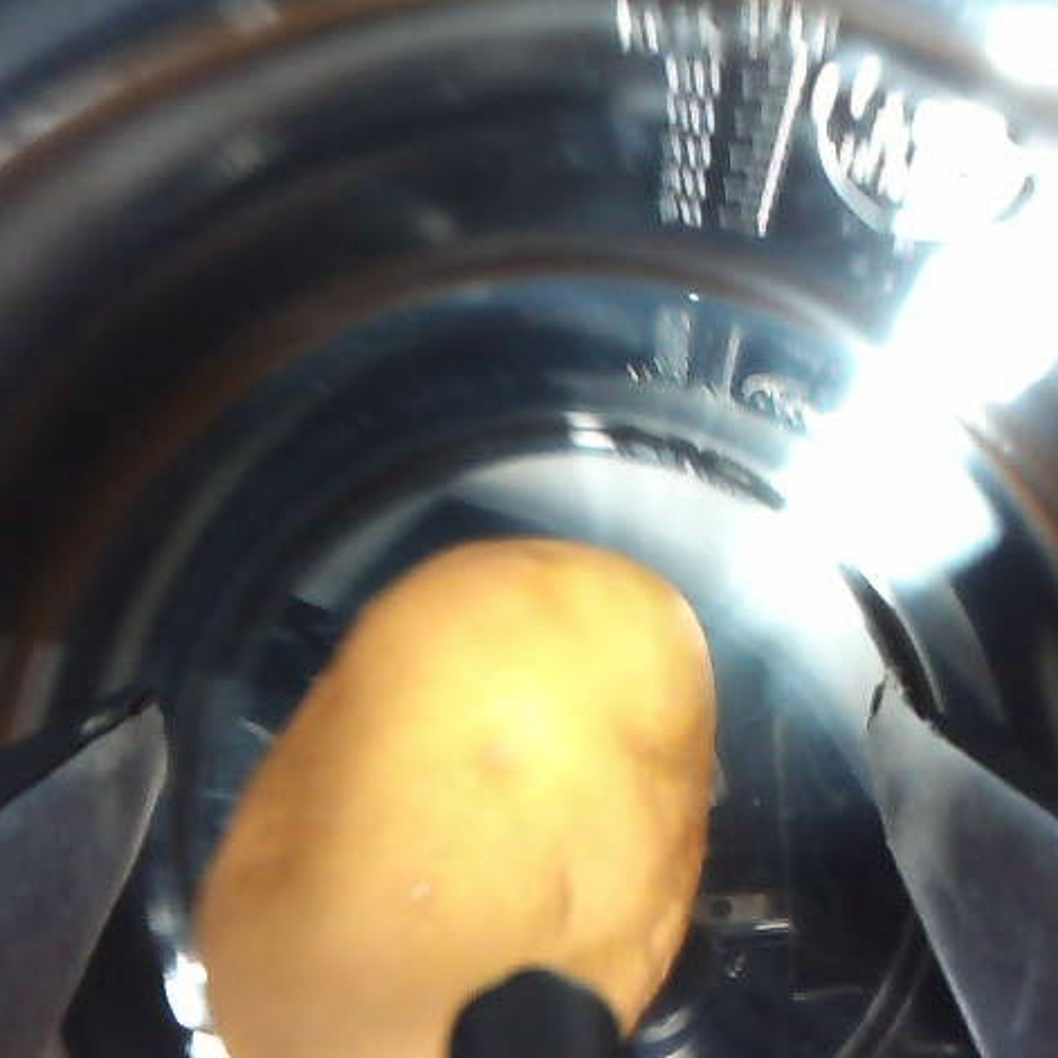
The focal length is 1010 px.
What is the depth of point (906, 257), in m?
0.141
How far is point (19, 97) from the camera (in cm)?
11.8
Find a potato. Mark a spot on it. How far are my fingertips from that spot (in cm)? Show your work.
Where the fingertips would meet: at (517, 711), depth ≈ 13.4 cm
Potato: at (472, 809), depth ≈ 10.9 cm
Forward = object depth − fingertip depth = 10.9 − 13.4 = -2.5 cm
Right of the fingertips ≈ -0.5 cm
Down from the fingertips ≈ 0.6 cm
Straight-line distance = √(forward² + right² + down²) = √((-2.5)² + (-0.5)² + 0.6²) = 2.6 cm
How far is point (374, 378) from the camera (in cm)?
18.4
